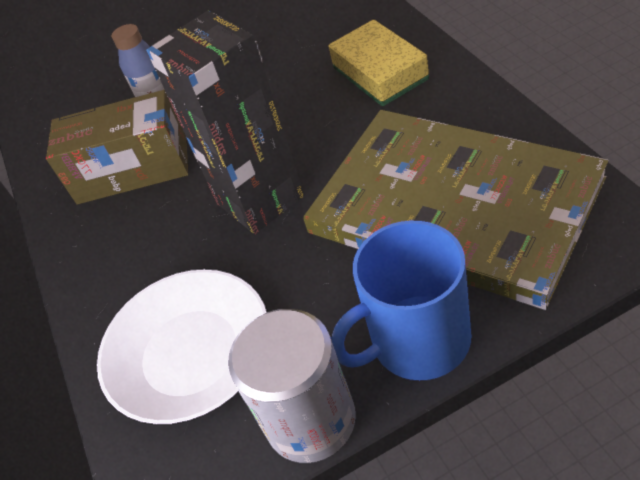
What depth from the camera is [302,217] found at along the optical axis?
72.9 centimetres

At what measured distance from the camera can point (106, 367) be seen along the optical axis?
2.081ft

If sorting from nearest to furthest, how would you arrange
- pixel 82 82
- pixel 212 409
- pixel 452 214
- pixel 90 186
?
pixel 212 409 → pixel 452 214 → pixel 90 186 → pixel 82 82

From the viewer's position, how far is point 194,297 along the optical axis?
67.8 centimetres

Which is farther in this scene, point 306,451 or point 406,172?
point 406,172

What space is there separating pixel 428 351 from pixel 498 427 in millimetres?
1045

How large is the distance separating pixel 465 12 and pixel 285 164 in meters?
1.966

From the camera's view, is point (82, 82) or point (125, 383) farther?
point (82, 82)

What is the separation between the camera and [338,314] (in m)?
0.645

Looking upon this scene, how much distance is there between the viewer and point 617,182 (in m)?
0.676

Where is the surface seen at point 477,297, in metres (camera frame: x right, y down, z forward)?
(0.136, 0.050, 0.626)

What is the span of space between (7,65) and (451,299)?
80.5 centimetres

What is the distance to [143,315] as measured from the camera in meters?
0.672

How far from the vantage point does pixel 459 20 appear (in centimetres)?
244.2

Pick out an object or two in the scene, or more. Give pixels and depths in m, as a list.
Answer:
- box (118, 147): 0.761 m
- book (468, 194): 0.673 m

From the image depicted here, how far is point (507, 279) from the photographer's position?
605 mm

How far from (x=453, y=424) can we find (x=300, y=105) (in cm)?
93.3

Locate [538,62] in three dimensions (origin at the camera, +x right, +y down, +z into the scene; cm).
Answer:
(67.1, -54.5, 222.2)
